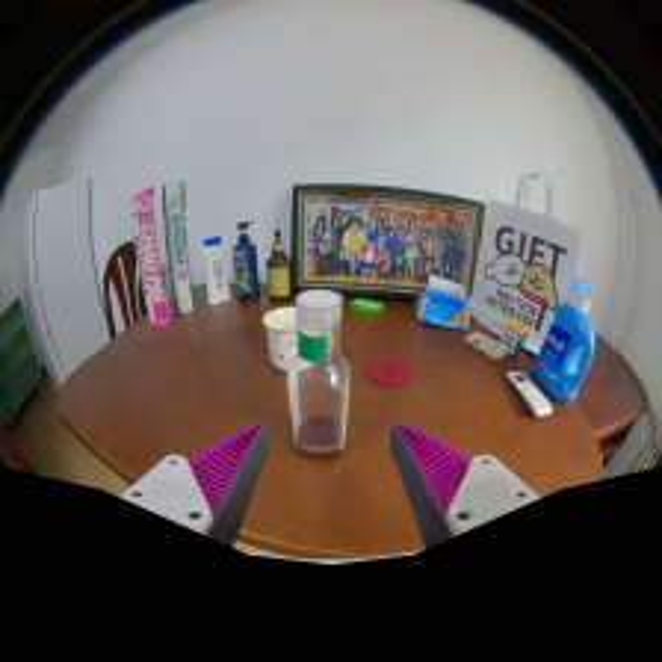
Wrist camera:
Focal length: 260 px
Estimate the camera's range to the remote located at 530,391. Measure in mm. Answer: About 376 mm.
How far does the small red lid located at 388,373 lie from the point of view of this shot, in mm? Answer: I'd say 459 mm.
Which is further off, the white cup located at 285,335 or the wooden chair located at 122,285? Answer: The wooden chair is farther.
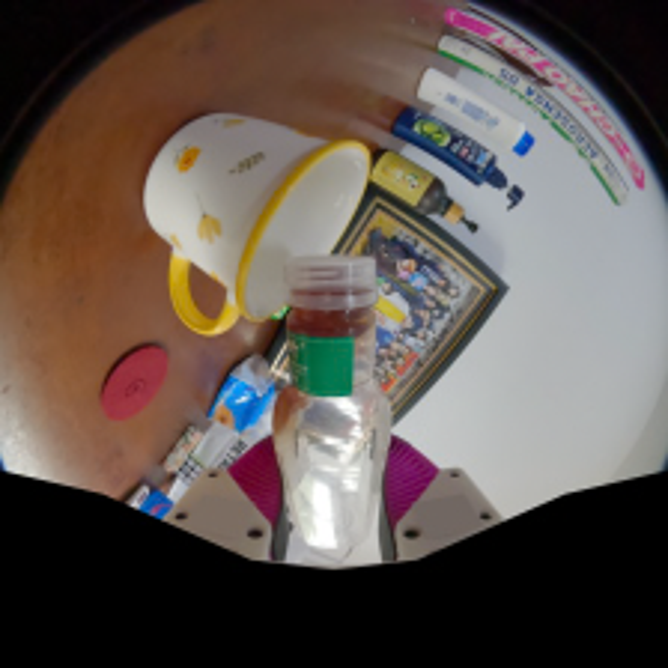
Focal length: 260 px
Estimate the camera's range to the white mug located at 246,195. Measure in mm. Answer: About 73 mm.
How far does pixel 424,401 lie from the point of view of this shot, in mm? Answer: I'd say 616 mm.
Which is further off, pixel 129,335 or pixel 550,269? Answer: Pixel 550,269 is farther.
